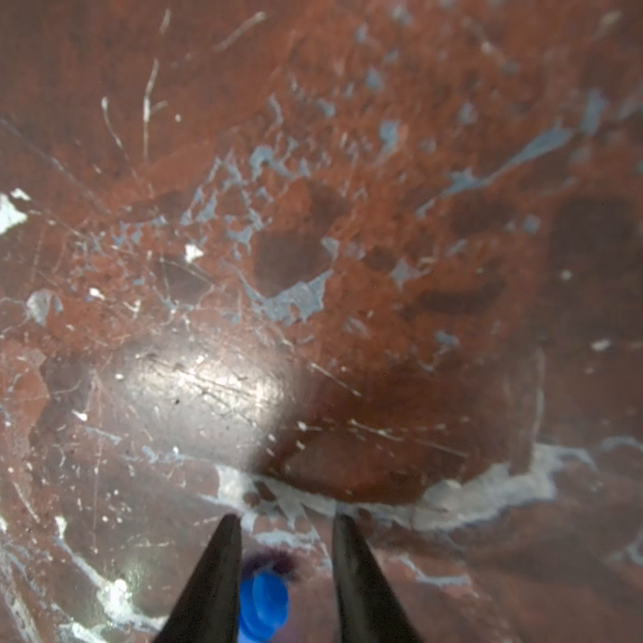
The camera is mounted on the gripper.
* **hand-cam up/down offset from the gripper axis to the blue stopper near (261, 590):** Down: 0.021 metres
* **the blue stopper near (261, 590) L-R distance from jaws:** Left: 0.007 metres
